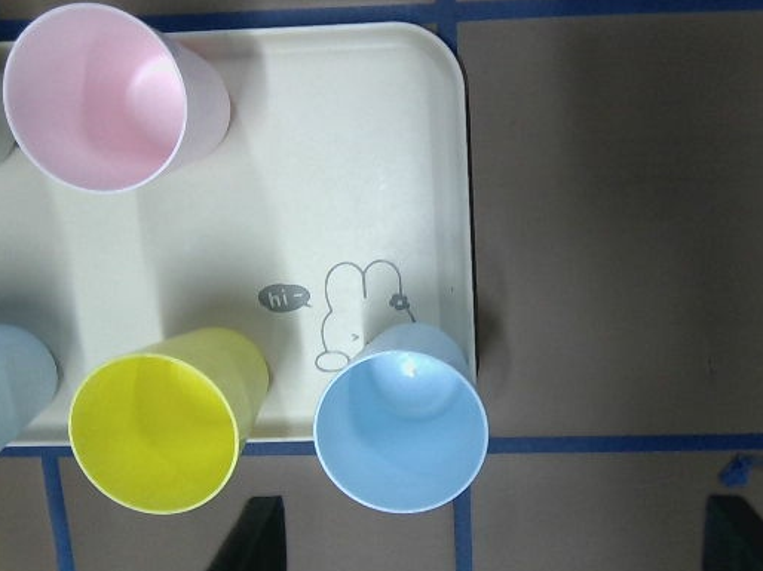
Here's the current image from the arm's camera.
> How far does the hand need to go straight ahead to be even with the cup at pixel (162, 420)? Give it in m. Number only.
0.193
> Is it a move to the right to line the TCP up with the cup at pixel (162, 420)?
no
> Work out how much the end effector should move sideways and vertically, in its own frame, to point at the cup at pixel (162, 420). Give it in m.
0.162 to the left; 0.046 down
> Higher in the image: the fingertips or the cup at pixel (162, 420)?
the cup at pixel (162, 420)
